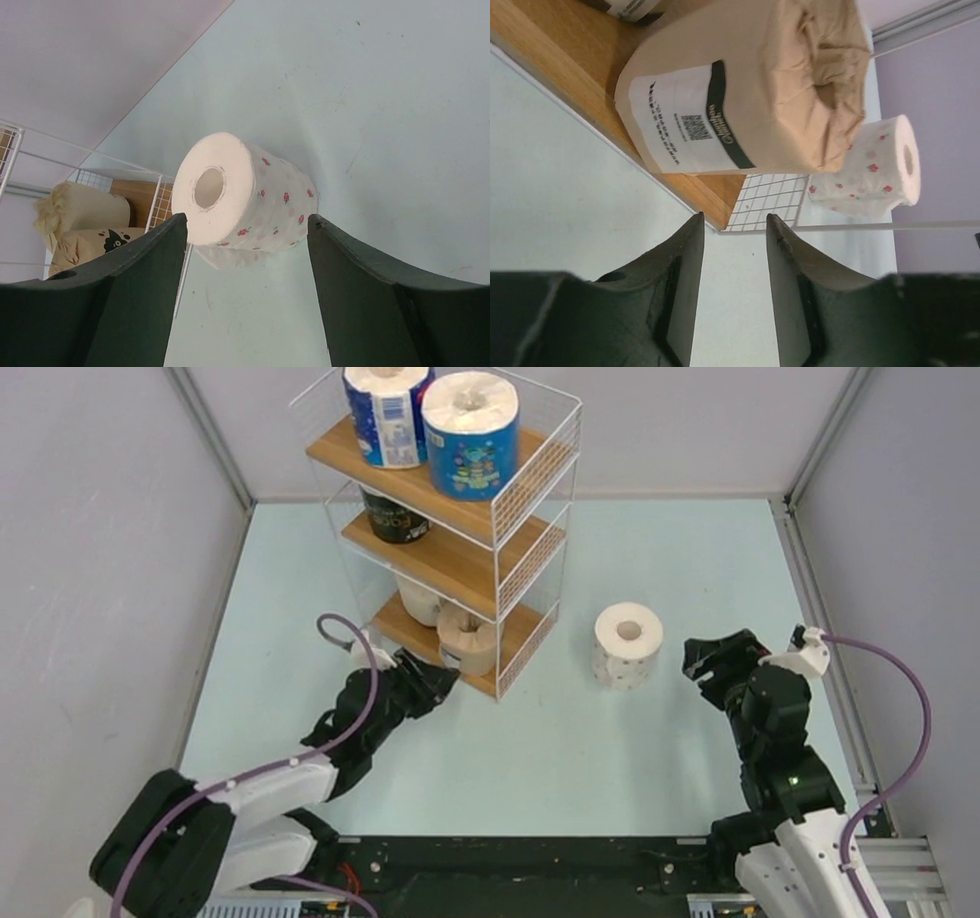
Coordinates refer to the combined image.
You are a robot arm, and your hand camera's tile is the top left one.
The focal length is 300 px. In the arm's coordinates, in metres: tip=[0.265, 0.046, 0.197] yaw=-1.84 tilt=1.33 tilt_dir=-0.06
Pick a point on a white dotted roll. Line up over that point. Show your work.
White dotted roll: at (245, 195)
Where the gripper would land: (372, 254)
Error right in the image ≈ -0.054 m
Error up in the image ≈ 0.040 m
Image right, in the arm's axes = (cos(yaw), sin(yaw)) = (cos(-1.84), sin(-1.84)) = (-0.266, -0.964)
Image up, in the arm's axes = (-sin(yaw), cos(yaw)) = (0.964, -0.266)
Move = error right × image right + error up × image up = -0.054 × (-0.266, -0.964) + 0.040 × (0.964, -0.266) = (0.053, 0.041) m
Goal = tip + move = (0.265, 0.046) + (0.053, 0.041) = (0.318, 0.087) m
Distance to move = √(0.053² + 0.041²) = 0.067 m
Lined up to begin with (within 0.02 m)? 0.067 ≥ 0.02, so no
